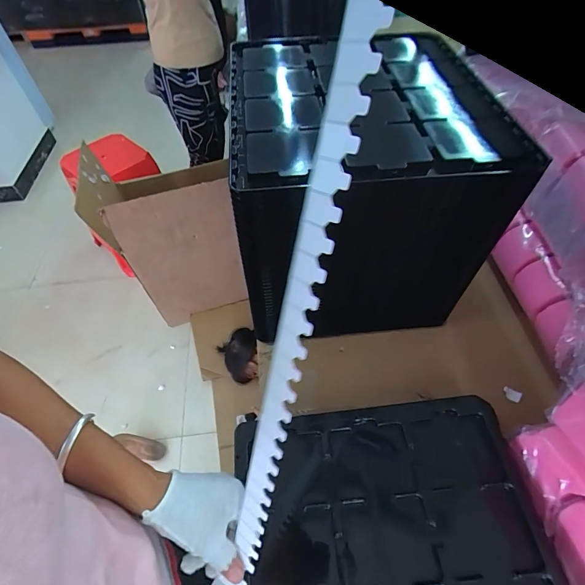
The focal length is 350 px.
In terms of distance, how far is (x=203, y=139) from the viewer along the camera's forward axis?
1.416m

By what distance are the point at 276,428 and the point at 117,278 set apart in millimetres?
1571

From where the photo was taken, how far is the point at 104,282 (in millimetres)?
1627

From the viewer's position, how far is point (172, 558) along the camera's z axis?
35.3 centimetres

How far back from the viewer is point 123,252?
1129 mm

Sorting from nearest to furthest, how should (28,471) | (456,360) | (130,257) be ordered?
1. (28,471)
2. (456,360)
3. (130,257)

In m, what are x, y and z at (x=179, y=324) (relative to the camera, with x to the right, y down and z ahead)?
(-0.479, 0.137, 1.487)

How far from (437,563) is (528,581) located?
0.088 meters

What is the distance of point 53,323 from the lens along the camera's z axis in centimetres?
154.7

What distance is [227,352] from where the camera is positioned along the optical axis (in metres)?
1.282

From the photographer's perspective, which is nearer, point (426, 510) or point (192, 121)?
point (426, 510)

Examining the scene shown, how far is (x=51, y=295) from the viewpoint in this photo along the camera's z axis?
1623mm

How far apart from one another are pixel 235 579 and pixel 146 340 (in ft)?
4.098

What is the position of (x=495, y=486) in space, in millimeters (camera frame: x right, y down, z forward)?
(237, 227, 409)

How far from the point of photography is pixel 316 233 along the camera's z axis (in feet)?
0.747

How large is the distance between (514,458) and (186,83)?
4.563ft

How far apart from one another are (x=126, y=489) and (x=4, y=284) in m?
1.828

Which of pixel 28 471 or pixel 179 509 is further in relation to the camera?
pixel 179 509

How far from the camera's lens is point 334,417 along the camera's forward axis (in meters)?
0.467

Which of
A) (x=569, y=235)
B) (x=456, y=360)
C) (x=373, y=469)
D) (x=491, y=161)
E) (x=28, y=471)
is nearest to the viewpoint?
(x=28, y=471)

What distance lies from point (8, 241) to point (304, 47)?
1.951 meters

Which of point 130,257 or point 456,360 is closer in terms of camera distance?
point 456,360

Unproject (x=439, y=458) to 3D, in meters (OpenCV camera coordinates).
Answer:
(0.182, 0.205, 0.432)
